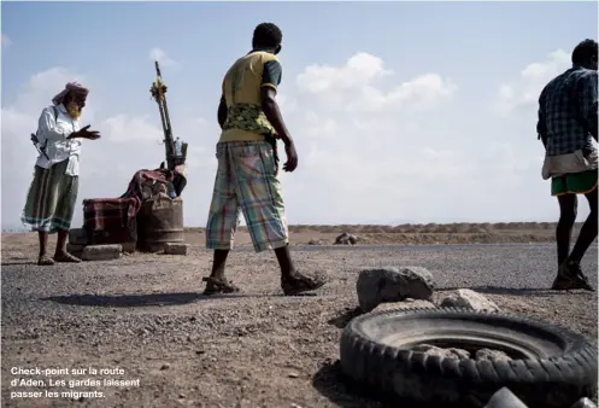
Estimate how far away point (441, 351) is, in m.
2.439
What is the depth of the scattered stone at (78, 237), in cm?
816.4
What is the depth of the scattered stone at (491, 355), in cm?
238.9
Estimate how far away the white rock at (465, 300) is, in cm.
325.8
